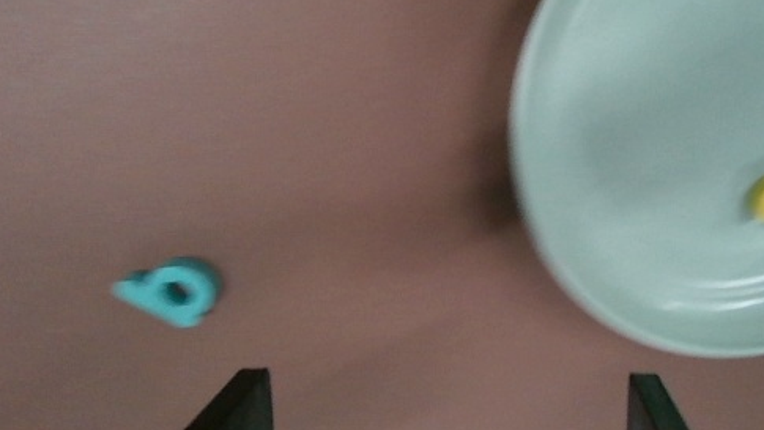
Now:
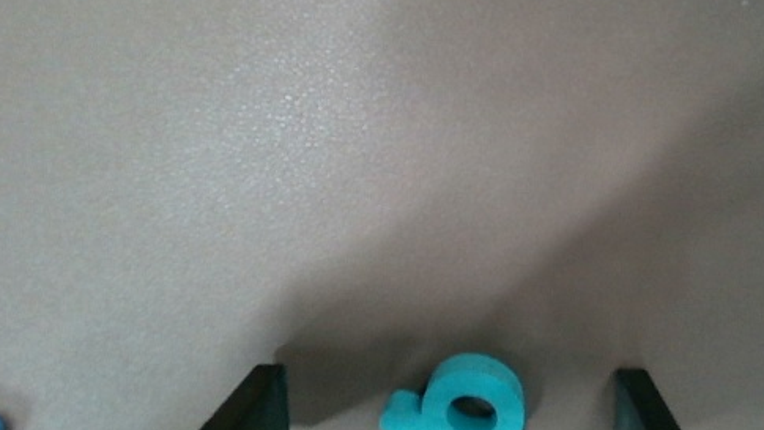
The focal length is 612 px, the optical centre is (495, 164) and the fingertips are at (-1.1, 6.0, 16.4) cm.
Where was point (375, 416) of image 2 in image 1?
[112, 284]
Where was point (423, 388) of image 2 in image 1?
[146, 272]
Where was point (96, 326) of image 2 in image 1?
out of view
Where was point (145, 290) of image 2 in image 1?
out of view
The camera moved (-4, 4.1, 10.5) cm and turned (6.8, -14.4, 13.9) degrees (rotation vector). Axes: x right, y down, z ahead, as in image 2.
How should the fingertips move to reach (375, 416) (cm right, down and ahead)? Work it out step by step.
In image 1: (112, 284)
Lens distortion: too large to triangulate
Depth by eye ≈ 15.0 cm
Right of the camera = (x − centre x) × depth ÷ focal length = (375 − 495) × 15.0 ÷ 612 = -2.9 cm
Down from the camera = (y − centre y) × depth ÷ focal length = (416 − 164) × 15.0 ÷ 612 = 6.2 cm
Offset = (right, down, depth) − fingertips = (-2.9, 6.2, 15.0) − (-1.1, 6.0, 16.4) = (-1.8, 0.2, -1.4) cm
Between the fingers? yes
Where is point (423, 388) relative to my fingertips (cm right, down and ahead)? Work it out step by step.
In image 1: (146, 272)
Lens distortion: too large to triangulate
Depth by eye ≈ 14.8 cm
Right of the camera = (x − centre x) × depth ÷ focal length = (423 − 495) × 14.8 ÷ 612 = -1.7 cm
Down from the camera = (y − centre y) × depth ÷ focal length = (388 − 164) × 14.8 ÷ 612 = 5.4 cm
Offset = (right, down, depth) − fingertips = (-1.7, 5.4, 14.8) − (-1.1, 6.0, 16.4) = (-0.6, -0.6, -1.6) cm
Between the fingers? yes
